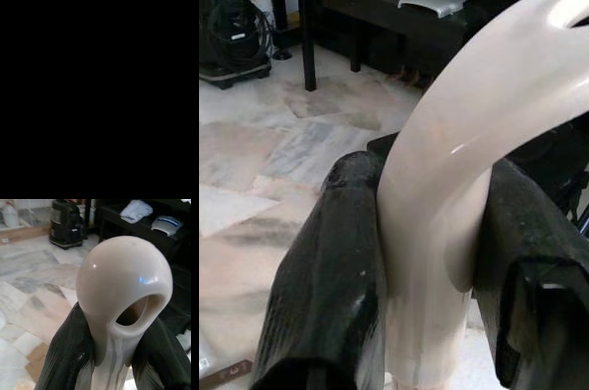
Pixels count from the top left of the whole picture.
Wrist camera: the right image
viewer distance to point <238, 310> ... 860 millimeters
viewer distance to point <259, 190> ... 1127 millimeters
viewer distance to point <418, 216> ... 64 millimeters
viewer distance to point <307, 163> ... 1230 millimeters
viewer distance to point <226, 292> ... 888 millimeters
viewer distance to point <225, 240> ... 988 millimeters
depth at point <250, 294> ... 888 millimeters
